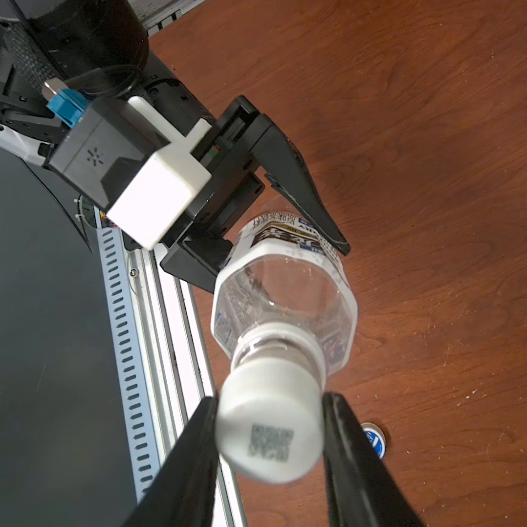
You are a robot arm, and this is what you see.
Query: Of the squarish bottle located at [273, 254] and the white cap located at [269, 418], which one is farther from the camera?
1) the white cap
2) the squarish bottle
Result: 2) the squarish bottle
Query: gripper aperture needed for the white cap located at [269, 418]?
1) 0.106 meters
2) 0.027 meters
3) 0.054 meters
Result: 2) 0.027 meters
